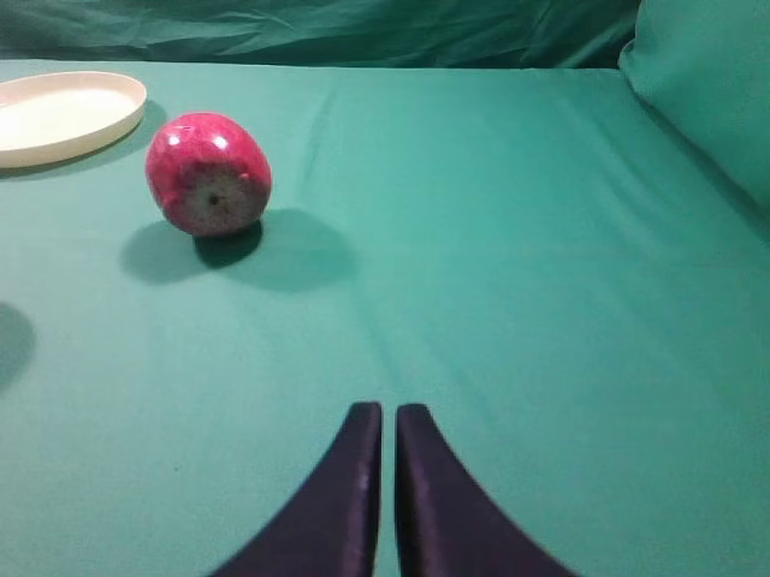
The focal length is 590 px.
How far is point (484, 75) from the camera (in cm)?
64.6
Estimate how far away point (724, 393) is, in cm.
29.6
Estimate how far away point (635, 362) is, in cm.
31.4
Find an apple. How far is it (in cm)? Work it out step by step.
Position in the image: (208, 173)
Opposite edges: (179, 116), (237, 231)
Size in pixels = sqrt((237 - 179)^2 + (231 - 116)^2) = 129 px
Physical size ≈ 8.0 cm
Distance from the camera = focal length * physical size / size in pixels = 590 * 8.0 / 129 = 36.6 cm
